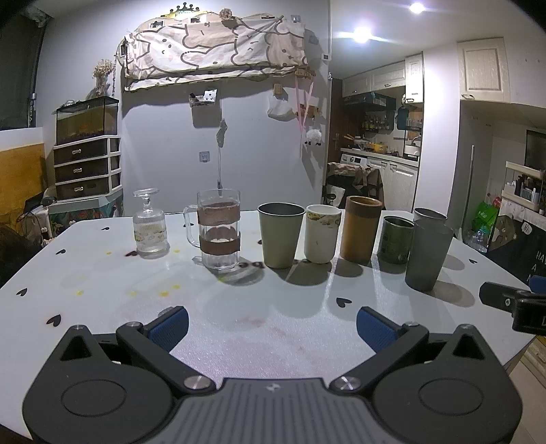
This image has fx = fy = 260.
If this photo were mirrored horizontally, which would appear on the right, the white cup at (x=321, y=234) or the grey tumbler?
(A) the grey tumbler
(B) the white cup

B

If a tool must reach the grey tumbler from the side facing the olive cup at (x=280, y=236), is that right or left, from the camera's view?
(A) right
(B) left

B

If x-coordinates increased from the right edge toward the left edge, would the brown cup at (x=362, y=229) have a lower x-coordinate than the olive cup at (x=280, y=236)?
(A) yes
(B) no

A

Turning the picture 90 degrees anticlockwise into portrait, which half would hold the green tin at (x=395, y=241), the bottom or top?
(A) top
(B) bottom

A

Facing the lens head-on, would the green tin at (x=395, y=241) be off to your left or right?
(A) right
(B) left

B

